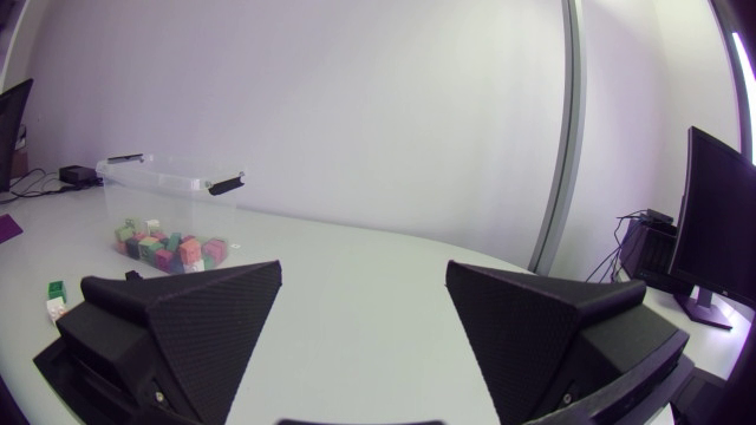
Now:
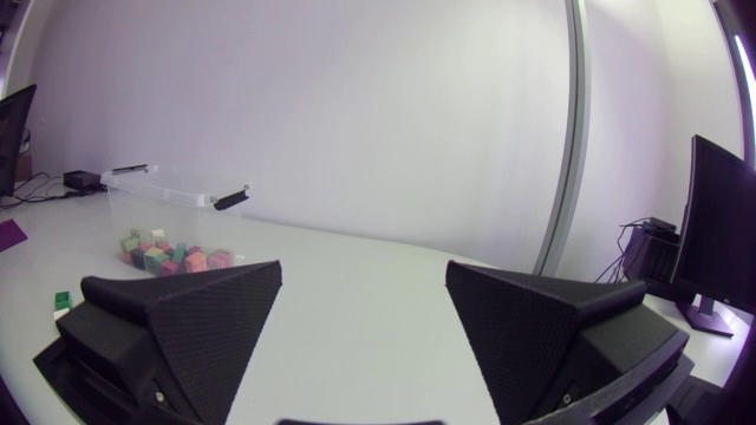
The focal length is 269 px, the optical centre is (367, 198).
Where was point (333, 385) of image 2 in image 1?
[331, 374]
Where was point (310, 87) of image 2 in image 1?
[306, 78]
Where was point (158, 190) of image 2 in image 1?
[154, 177]
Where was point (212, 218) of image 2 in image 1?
[207, 207]
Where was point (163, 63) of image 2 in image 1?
[159, 55]
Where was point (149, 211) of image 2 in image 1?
[144, 199]
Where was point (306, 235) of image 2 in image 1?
[302, 226]
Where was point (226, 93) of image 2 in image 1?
[222, 84]
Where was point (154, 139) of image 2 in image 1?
[149, 131]
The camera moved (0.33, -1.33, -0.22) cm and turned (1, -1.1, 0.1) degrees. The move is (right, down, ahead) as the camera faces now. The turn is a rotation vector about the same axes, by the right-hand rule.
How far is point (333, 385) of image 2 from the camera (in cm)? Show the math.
Match in image 1: (331, 374)
Lens distortion: too large to triangulate
Depth by eye: about 26.1 cm
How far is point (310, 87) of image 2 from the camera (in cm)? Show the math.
Match in image 1: (306, 78)
Lens distortion: too large to triangulate
Depth by eye: about 73.6 cm
